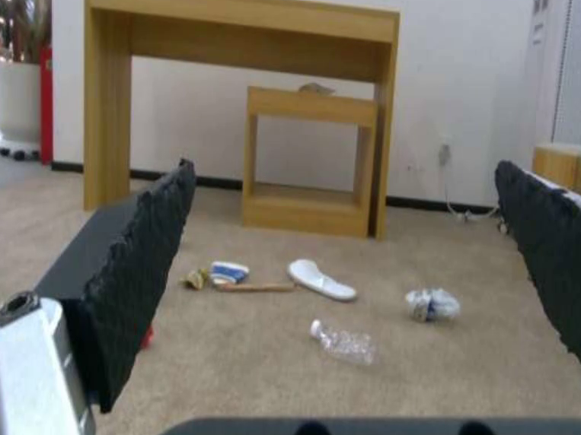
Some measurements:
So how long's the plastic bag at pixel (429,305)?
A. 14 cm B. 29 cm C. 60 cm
A
